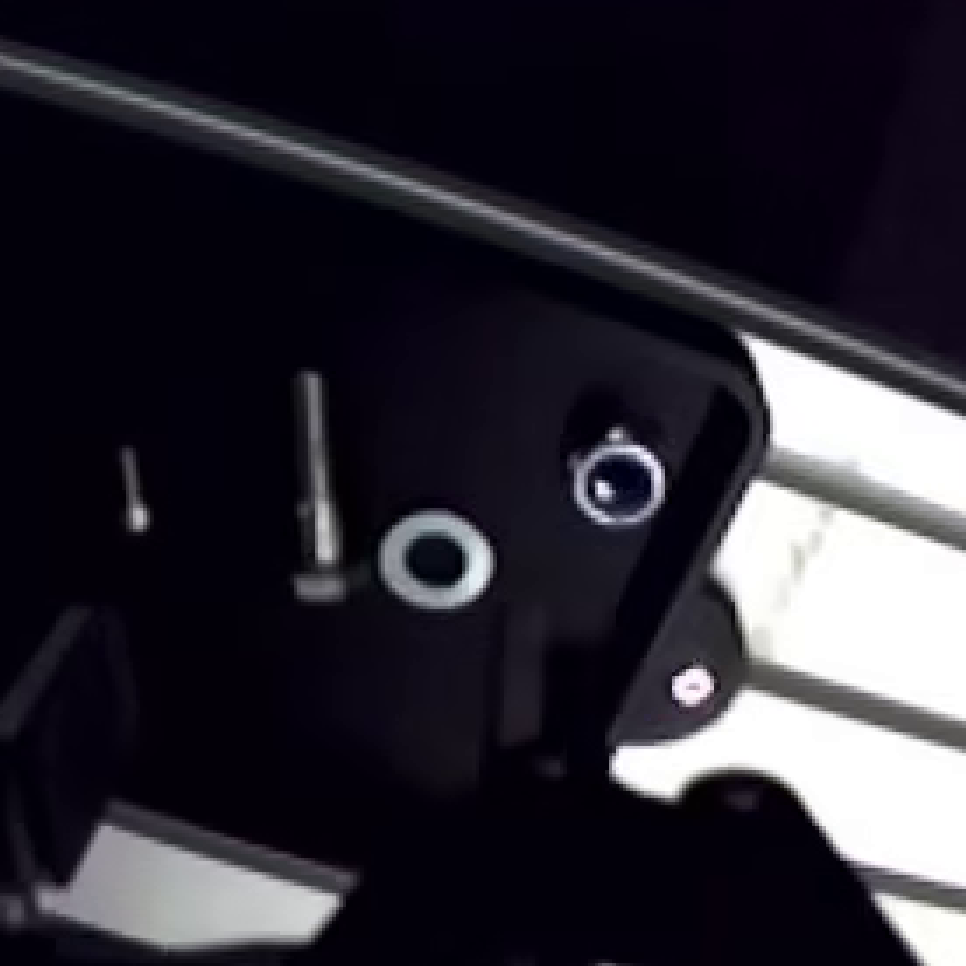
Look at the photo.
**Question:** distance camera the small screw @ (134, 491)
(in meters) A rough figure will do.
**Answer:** Roughly 0.27 m.

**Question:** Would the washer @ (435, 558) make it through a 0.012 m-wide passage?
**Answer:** No.

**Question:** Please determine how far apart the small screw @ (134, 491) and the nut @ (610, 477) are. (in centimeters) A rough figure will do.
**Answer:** Roughly 10 cm.

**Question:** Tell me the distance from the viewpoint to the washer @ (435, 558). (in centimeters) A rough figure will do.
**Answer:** Roughly 28 cm.

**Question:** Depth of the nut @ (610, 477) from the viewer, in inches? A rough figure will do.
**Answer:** Roughly 10 in.

